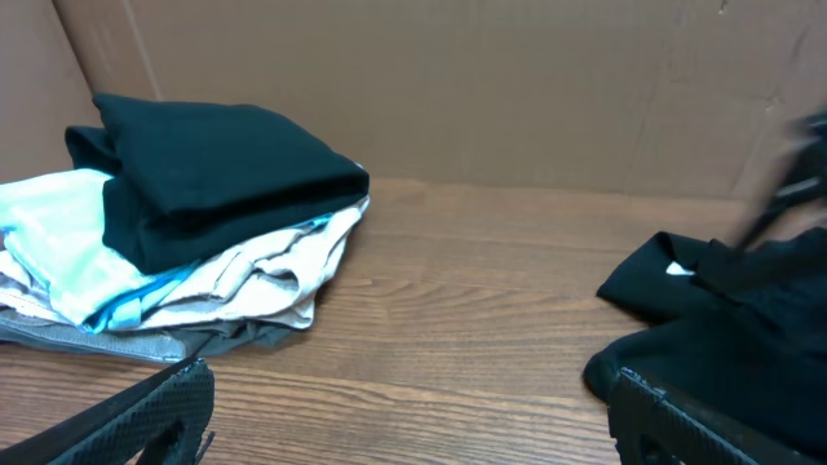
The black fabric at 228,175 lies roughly 29cm from the fingertips.
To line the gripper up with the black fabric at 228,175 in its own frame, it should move 15cm left and 3cm down.
